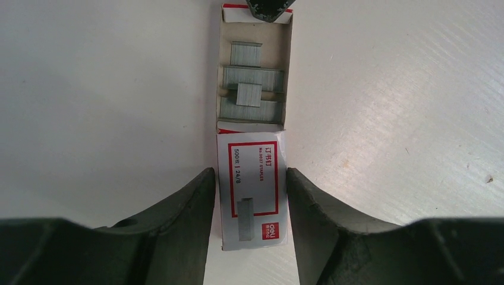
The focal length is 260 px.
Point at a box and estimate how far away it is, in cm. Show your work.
Pixel: (254, 43)
Endpoints: (216, 127), (283, 128)
Size in the image = sqrt((283 - 216)**2 + (128 - 127)**2) = 67 px
True size ~ 3.8 cm
Distance from the camera = focal length * true size / size in the image = 260 * 3.8 / 67 = 14.7 cm
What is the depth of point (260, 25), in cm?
14.3
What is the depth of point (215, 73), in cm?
14.5
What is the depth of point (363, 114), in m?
0.155
